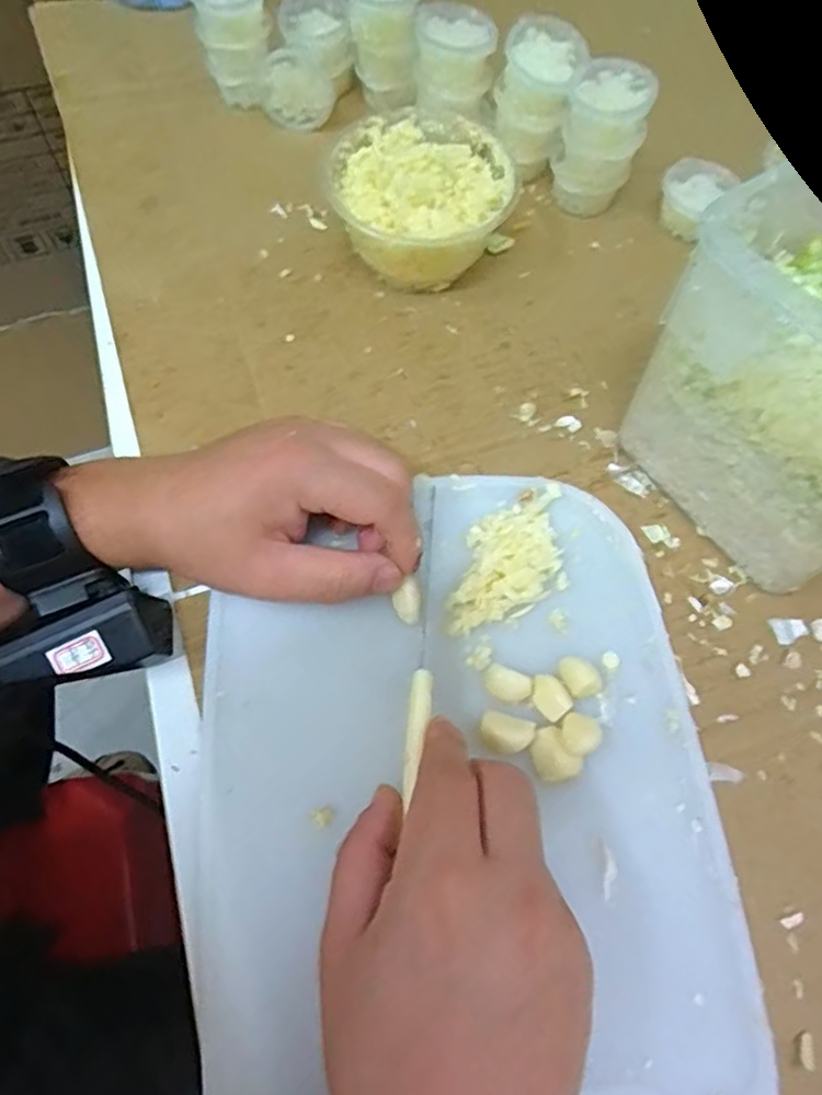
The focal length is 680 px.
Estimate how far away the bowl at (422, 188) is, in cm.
40.3
